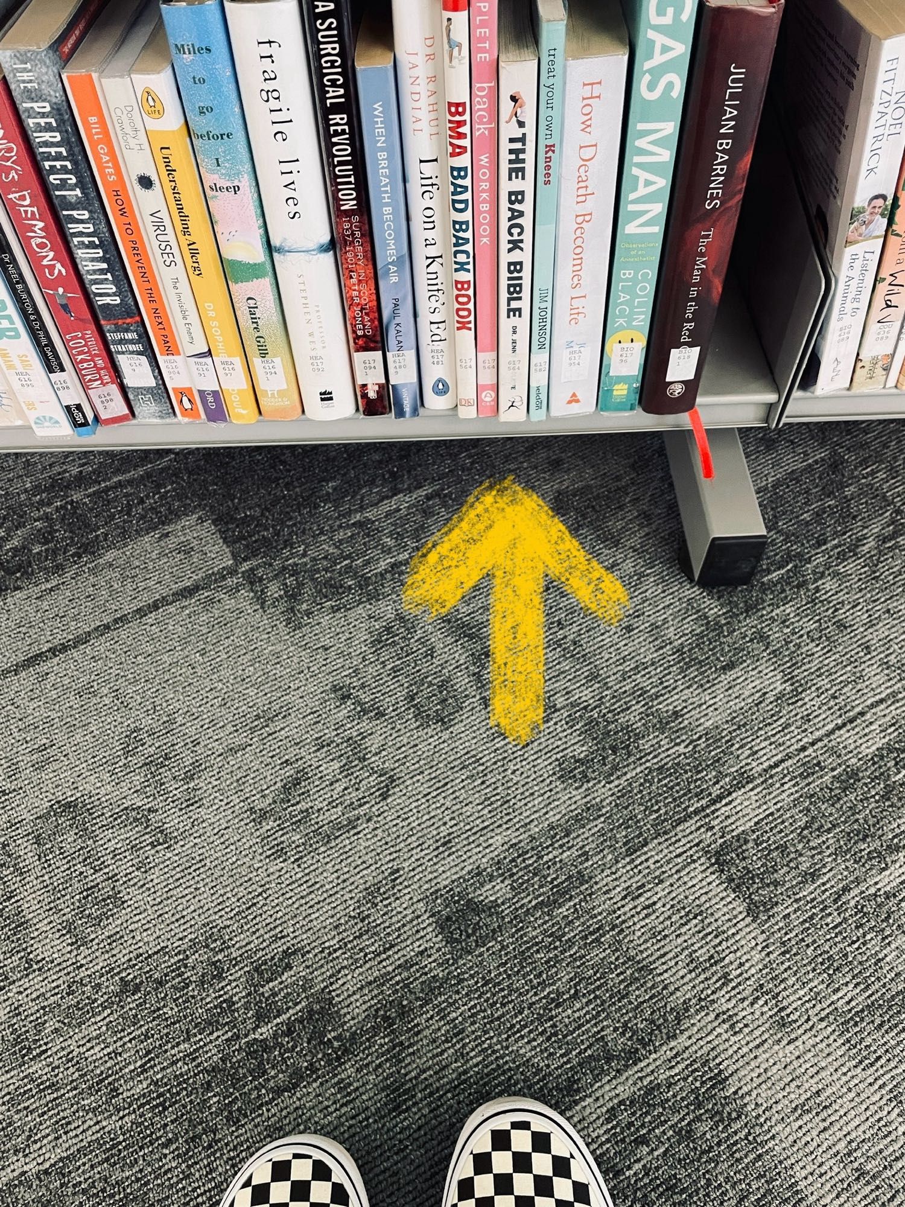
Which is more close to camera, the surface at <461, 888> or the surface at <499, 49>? The surface at <499, 49>.
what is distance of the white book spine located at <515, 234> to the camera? About 71.9 cm.
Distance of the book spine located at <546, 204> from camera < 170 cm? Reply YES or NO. YES
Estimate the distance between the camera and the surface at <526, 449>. Depth: 100.6 cm.
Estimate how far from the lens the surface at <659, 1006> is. Around 77.7 cm.
